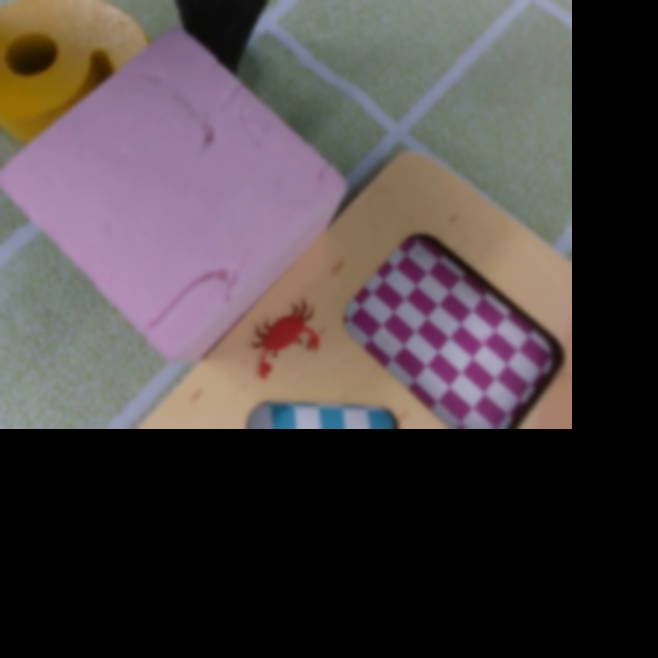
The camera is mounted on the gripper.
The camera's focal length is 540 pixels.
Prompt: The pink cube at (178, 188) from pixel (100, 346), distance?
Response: 1.9 inches

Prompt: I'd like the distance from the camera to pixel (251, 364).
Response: 4.0 inches

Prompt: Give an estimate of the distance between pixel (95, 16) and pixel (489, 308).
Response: 4.1 inches

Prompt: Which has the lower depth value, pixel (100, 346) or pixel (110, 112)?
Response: pixel (110, 112)

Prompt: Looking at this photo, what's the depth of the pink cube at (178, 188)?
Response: 3.2 inches

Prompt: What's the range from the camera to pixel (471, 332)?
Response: 4.4 inches

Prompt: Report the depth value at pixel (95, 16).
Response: 4.6 inches

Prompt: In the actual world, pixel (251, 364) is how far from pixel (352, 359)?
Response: 0.8 inches

